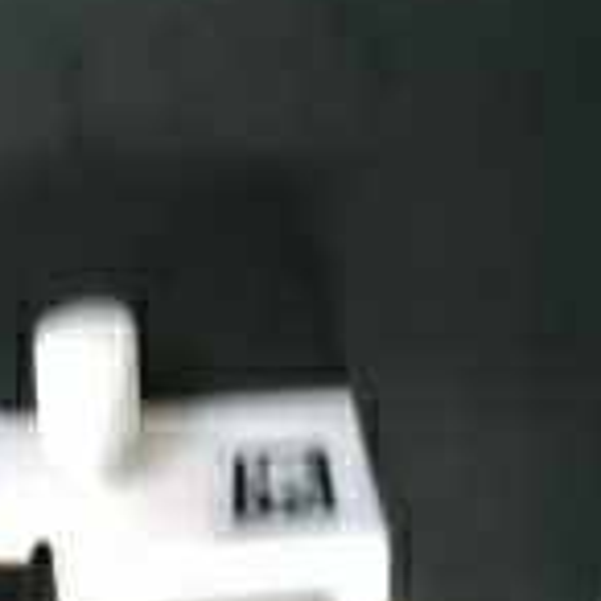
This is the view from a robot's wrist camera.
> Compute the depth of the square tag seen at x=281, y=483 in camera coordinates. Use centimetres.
12.9 cm.
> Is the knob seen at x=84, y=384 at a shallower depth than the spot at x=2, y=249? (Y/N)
Y.
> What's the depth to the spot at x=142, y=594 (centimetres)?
11.5 cm.
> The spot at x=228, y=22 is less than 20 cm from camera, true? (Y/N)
Y.
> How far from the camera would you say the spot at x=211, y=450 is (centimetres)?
14.0 cm.
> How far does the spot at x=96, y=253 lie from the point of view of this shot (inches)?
5.8 in.
